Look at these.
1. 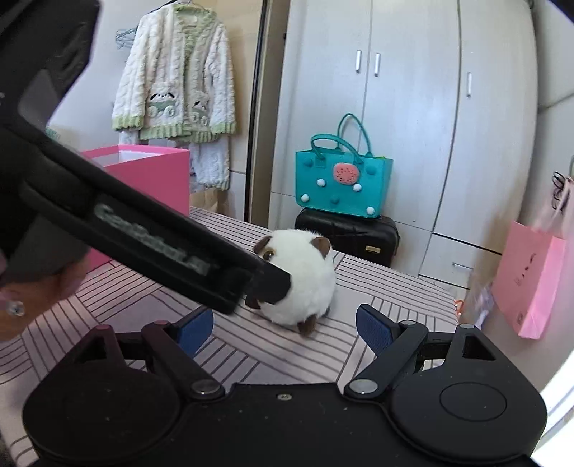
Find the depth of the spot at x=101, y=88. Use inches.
42.1 inches
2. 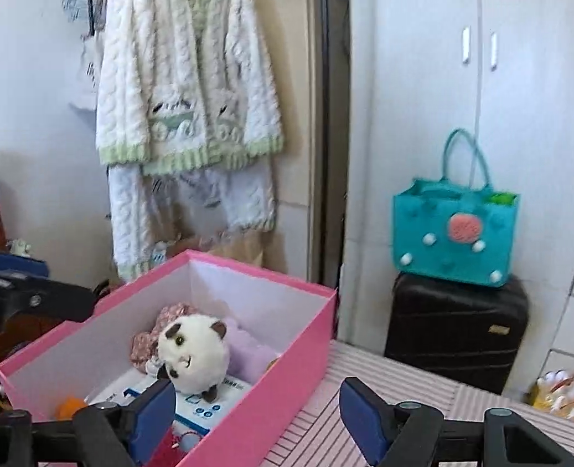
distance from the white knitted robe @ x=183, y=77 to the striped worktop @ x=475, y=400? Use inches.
38.8 inches
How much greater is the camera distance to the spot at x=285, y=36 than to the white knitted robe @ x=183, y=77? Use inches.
8.6 inches
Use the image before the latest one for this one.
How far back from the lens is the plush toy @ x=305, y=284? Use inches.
7.6 inches
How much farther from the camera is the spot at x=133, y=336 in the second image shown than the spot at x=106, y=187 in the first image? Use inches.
15.2 inches
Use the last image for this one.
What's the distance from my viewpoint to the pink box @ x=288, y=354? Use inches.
13.3 inches
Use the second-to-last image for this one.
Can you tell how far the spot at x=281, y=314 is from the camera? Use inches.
7.7 inches
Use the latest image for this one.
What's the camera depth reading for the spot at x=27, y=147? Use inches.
50.5 inches
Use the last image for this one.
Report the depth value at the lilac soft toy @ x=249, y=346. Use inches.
17.7 inches
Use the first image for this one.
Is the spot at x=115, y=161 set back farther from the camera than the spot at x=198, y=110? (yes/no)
no
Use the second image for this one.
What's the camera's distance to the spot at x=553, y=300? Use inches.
39.0 inches
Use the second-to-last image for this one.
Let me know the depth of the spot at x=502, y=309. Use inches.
22.9 inches
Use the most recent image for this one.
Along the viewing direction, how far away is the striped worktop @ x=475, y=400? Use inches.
16.6 inches
